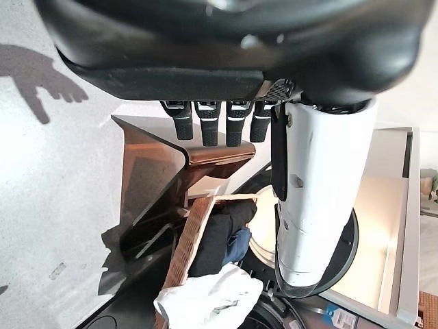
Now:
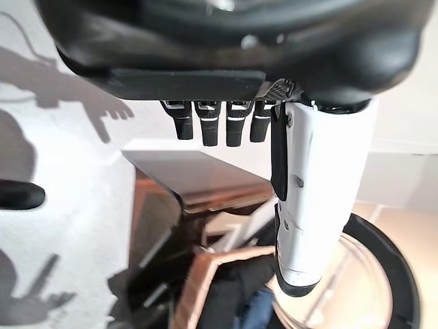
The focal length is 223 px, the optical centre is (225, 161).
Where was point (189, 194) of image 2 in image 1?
[191, 150]
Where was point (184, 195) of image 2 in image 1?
[188, 151]
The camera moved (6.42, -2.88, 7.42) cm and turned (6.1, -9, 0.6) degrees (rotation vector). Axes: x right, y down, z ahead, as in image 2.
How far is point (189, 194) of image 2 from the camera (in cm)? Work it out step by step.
Same point in image 1: (191, 150)
Lens distortion: small
With the camera's turn undone = (191, 150) rotated by (-6.1, 9, -0.6) degrees = (226, 174)
Parallax in x = 226 − 189 = 37 px
Pixels from centre = 226 − 225 = 1 px
Depth = (focal length × move right − pixels from centre × move ahead) ÷ parallax = (223 × 6.42 − 1 × 7.42) ÷ 37 = (1431.66 − 7.42) ÷ 37 = 1424.24 ÷ 37 = 38.5 cm
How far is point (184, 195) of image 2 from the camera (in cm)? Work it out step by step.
Same point in image 1: (188, 151)
Lens distortion: small
With the camera's turn undone = (188, 151) rotated by (-6.1, 9, -0.6) degrees = (223, 175)
Parallax in x = 223 − 184 = 39 px
Pixels from centre = 223 − 225 = -2 px
Depth = (focal length × move right − pixels from centre × move ahead) ÷ parallax = (223 × 6.42 − (-2) × 7.42) ÷ 39 = (1431.66 − (-14.84)) ÷ 39 = 1446.5 ÷ 39 = 37.1 cm
